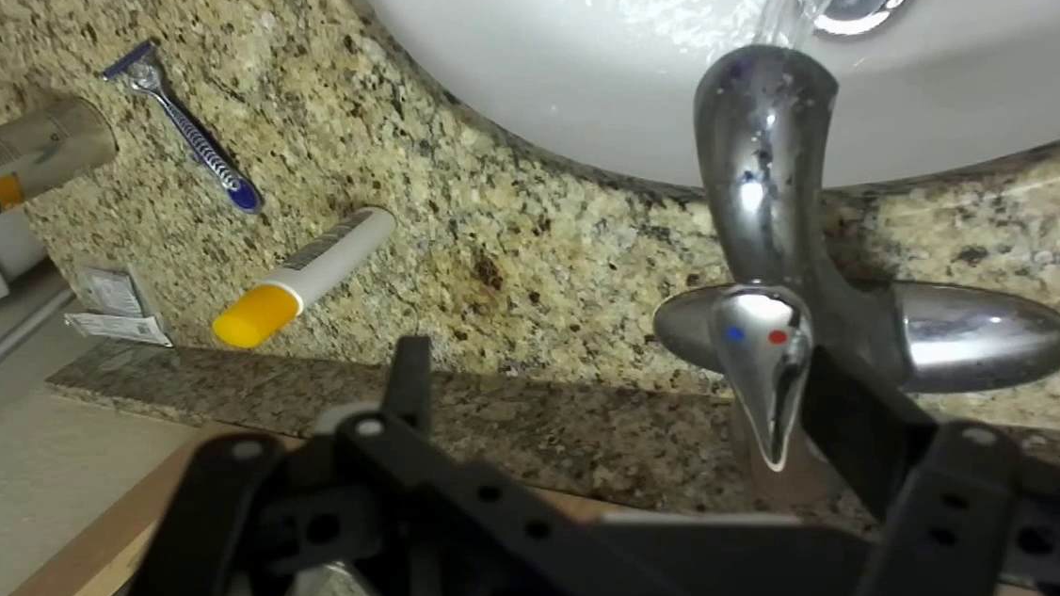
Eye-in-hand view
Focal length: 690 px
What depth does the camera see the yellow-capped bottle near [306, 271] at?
approx. 356mm

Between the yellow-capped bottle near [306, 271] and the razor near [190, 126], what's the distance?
approx. 170mm

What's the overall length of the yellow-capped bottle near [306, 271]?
approx. 117mm

